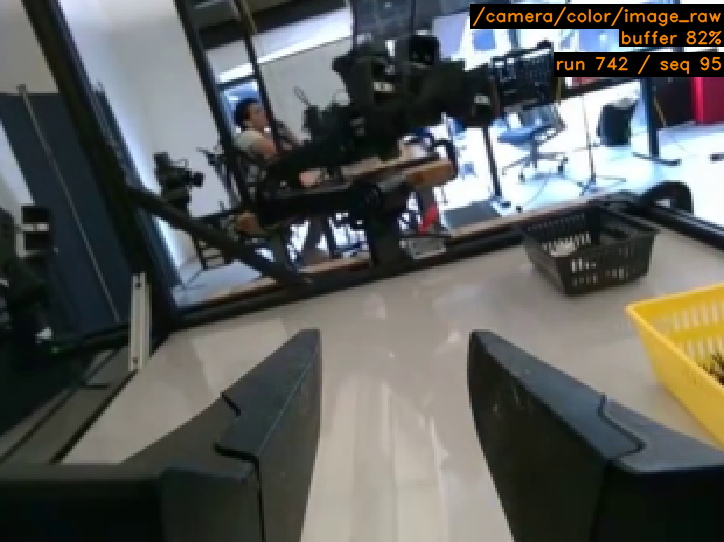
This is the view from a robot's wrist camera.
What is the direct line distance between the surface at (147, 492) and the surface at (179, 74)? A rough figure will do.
~4.02 meters.
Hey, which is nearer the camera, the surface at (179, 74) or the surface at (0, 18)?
The surface at (0, 18).
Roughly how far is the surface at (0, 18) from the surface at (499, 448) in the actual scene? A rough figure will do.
~3.52 meters.
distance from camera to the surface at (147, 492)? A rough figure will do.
~0.03 meters.
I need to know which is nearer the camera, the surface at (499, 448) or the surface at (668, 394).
The surface at (499, 448).
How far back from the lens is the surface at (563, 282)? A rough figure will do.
~0.55 meters.
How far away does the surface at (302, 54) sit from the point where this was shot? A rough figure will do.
~2.90 meters.
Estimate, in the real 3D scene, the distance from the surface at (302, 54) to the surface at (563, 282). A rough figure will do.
~2.71 meters.
